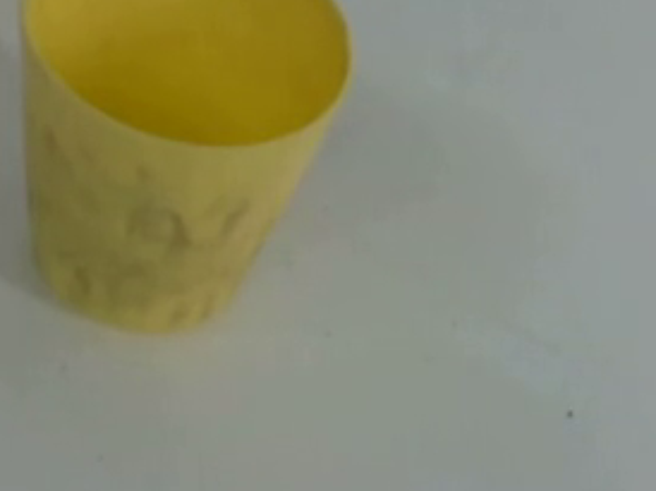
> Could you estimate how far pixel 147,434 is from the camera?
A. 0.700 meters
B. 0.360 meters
B
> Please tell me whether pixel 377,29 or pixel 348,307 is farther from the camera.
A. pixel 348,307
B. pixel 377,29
B
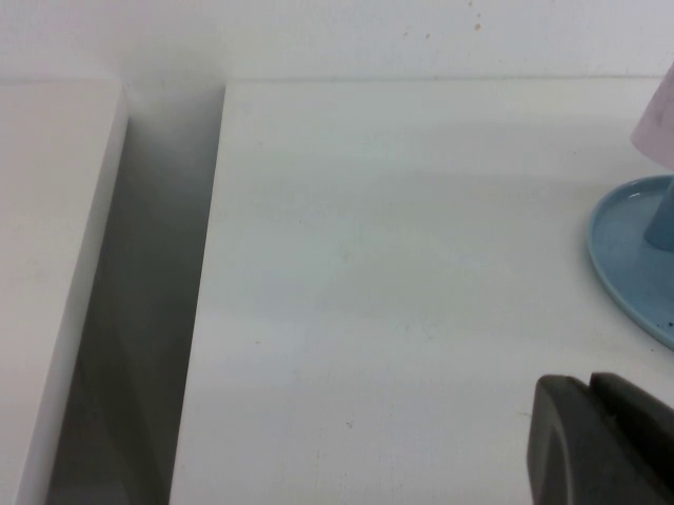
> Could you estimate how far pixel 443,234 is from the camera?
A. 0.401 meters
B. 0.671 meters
A
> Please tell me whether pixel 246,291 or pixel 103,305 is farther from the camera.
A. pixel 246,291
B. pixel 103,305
B
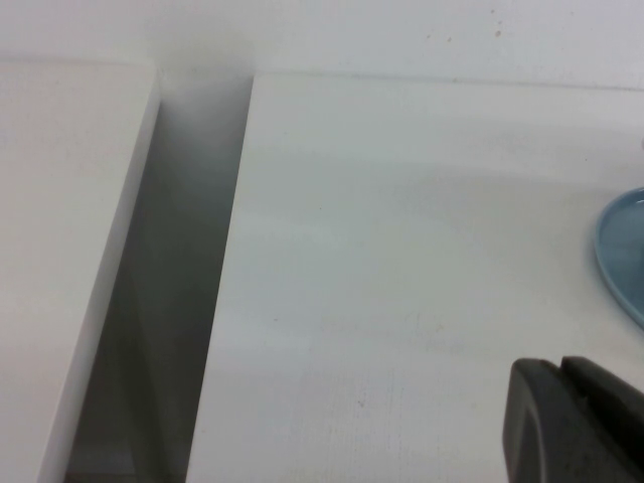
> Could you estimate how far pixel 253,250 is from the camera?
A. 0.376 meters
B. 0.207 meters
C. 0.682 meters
A
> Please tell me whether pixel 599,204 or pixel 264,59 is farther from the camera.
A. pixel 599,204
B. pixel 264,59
B
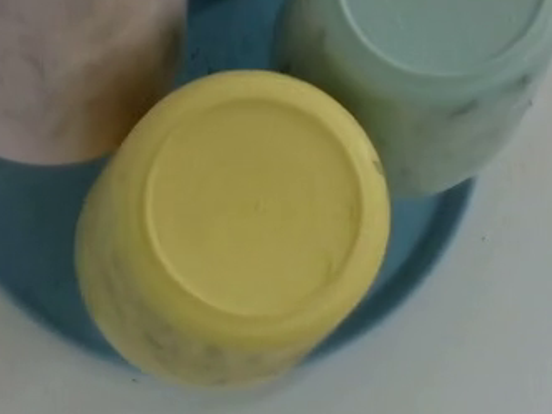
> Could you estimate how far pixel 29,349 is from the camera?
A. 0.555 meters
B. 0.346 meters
B
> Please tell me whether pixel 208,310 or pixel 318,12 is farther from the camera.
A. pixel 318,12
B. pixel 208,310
A
